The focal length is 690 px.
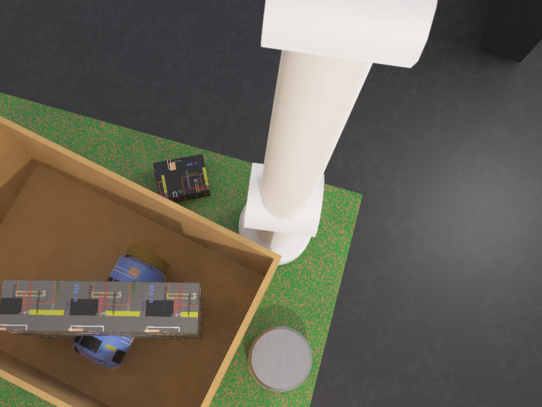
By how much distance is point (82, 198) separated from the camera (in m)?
0.985

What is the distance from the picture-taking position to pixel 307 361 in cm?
91.7

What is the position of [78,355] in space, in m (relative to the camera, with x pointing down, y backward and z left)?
(0.204, -0.933, 0.258)

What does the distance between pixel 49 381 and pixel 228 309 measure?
0.818 ft

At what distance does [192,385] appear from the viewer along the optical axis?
93.2 cm

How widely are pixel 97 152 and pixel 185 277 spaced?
0.733 ft

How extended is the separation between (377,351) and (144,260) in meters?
1.114

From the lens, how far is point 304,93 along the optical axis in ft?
1.500

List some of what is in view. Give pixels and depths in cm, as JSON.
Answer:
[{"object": "box", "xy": [182, 178], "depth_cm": 97.1}, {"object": "can", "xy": [280, 359], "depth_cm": 91.5}]

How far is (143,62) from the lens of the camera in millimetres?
2033

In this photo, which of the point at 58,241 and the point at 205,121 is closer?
the point at 58,241

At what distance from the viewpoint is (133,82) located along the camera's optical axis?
6.614ft

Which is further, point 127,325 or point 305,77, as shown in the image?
point 127,325

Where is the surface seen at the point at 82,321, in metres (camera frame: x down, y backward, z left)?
(0.133, -0.786, 0.214)

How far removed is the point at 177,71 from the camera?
6.666 feet

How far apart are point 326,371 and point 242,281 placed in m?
0.962

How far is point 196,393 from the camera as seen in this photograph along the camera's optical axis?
930 mm

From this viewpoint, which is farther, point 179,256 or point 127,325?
point 179,256
